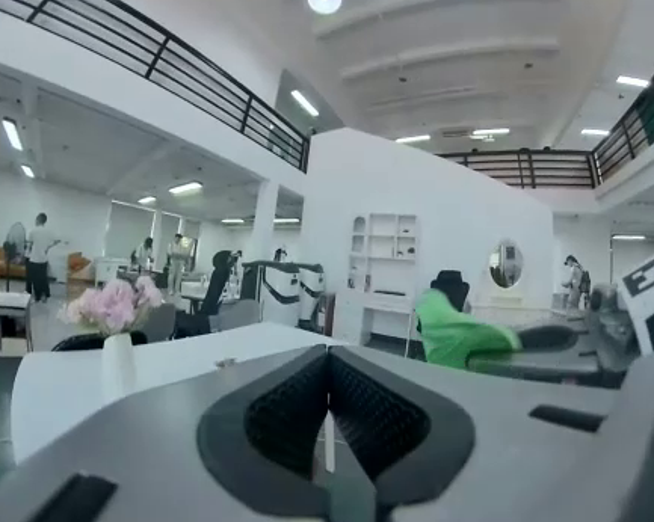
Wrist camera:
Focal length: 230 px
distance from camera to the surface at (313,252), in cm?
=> Estimated at 370.8 cm.
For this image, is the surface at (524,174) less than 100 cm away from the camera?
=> No.
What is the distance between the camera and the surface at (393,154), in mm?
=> 3208 mm or so.
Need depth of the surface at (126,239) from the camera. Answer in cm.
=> About 488.7 cm from the camera.
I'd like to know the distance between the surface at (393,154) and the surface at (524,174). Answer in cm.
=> About 291.0 cm apart.
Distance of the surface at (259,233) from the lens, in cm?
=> Around 330.5 cm.
